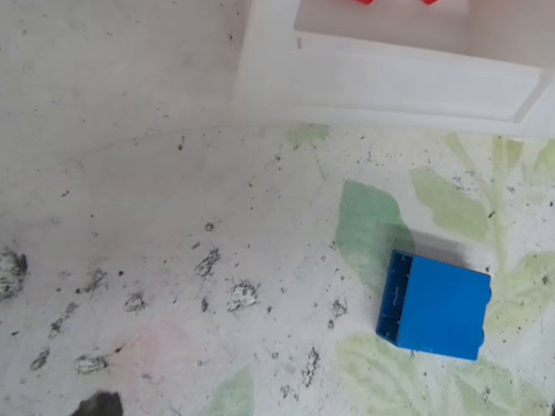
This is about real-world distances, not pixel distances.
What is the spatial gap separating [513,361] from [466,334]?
0.044m

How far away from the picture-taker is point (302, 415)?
0.567 feet

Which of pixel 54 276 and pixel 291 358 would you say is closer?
pixel 54 276

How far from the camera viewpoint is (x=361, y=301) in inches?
7.02

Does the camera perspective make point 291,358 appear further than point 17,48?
Yes

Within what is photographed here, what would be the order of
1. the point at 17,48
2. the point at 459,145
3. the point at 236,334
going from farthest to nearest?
1. the point at 459,145
2. the point at 236,334
3. the point at 17,48

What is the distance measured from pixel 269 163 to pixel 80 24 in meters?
0.070

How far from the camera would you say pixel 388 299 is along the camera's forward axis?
0.180 meters

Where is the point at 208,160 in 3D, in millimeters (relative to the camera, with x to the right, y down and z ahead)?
(-22, -15, 160)

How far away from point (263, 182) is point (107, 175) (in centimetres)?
4.8

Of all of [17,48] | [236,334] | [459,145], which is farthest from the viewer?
[459,145]

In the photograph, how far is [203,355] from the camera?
0.162m

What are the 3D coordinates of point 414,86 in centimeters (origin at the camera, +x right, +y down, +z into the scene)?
(4.2, -3.5, 13.9)

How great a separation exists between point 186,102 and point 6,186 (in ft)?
0.177

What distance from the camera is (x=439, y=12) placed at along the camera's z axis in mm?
183

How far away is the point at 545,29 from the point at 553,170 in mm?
78

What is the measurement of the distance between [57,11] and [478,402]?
0.204 meters

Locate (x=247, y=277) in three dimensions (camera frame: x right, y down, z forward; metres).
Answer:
(-0.009, 0.021, 0.165)

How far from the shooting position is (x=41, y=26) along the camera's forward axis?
14.5 centimetres

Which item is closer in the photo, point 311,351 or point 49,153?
point 49,153

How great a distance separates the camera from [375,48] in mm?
129

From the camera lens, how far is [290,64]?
0.404ft

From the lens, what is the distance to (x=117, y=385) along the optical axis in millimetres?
155
